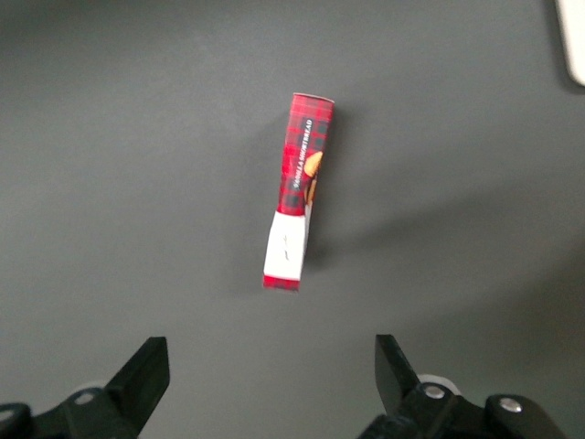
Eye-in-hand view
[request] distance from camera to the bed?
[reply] No bed in this image.
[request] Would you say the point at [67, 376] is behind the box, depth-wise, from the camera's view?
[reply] Yes.
